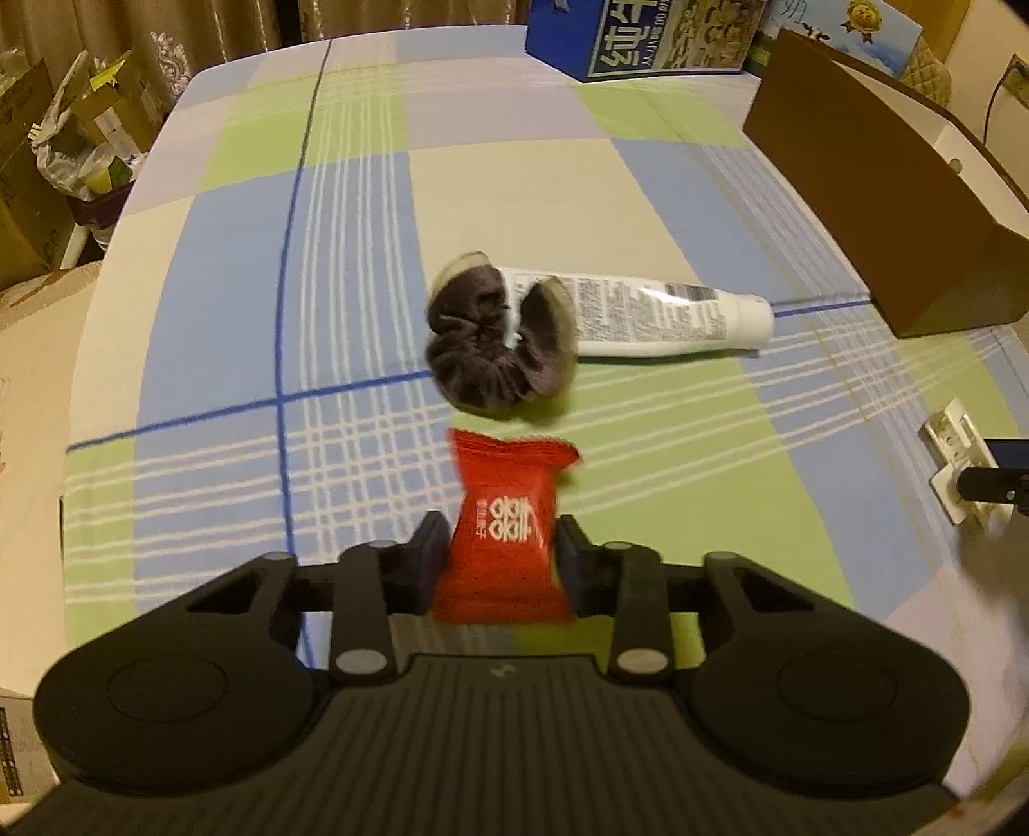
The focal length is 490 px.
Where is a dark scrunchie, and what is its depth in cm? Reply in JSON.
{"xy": [483, 375], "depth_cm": 17.8}
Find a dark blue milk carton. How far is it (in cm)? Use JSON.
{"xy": [591, 38], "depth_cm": 31.4}
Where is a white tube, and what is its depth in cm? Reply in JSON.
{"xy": [623, 314], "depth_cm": 21.2}
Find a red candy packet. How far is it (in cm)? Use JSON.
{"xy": [498, 579], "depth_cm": 13.2}
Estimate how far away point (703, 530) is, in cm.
17.8
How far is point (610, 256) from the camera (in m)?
0.244
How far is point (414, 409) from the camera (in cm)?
19.3
